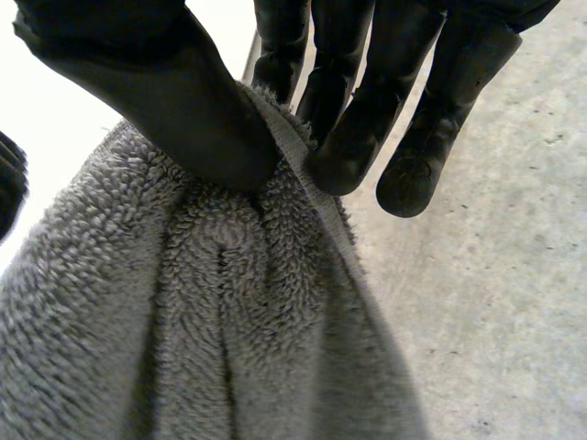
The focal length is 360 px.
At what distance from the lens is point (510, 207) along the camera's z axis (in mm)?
618

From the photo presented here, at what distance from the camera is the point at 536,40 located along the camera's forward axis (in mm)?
626

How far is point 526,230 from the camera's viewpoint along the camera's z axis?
601 millimetres

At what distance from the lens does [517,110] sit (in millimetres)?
629

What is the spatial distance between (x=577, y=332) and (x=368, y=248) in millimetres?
362

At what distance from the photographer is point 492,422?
595 mm

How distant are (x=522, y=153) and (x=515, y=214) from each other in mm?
107

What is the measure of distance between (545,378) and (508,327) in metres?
0.086

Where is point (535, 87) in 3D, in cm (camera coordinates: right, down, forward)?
(42.3, -22.4, 61.8)

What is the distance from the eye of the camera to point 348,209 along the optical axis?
78.6 cm

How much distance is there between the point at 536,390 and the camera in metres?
0.568

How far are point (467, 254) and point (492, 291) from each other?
0.074 meters

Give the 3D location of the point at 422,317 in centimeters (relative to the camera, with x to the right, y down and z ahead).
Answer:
(24.8, 18.9, 67.6)

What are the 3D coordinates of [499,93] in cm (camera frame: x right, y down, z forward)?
(37.9, -22.5, 64.8)

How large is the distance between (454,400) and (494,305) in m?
0.182

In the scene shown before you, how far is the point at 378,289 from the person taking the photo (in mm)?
729

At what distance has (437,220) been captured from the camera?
2.237 ft

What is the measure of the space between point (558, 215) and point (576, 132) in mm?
138
